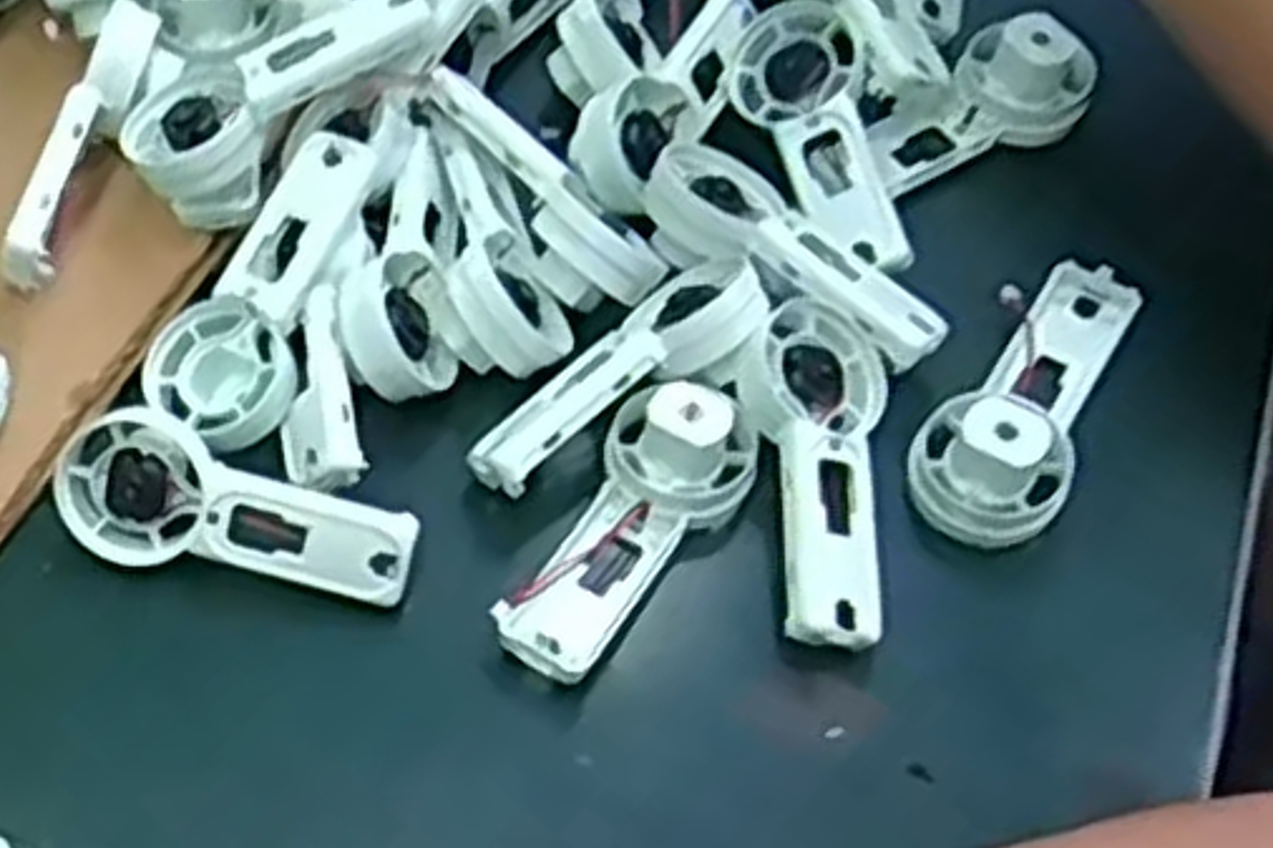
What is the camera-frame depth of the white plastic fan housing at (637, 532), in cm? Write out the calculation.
Opposite edges: (720, 389), (538, 675)
Physical span across the line of sight: about 8.7 cm
Span in the image = sqrt((720 - 538)^2 + (675 - 389)^2) = 339 px
Focal length: about 1580 px
Depth = focal length * physical span / span in the image = 1580 * 8.7 / 339 = 40.5 cm
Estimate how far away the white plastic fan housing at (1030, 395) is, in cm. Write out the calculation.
Opposite edges: (1138, 291), (935, 531)
Physical span across the line of sight: about 8.4 cm
Span in the image = sqrt((1138 - 935)^2 + (531 - 291)^2) = 314 px
Depth = focal length * physical span / span in the image = 1580 * 8.4 / 314 = 42.3 cm
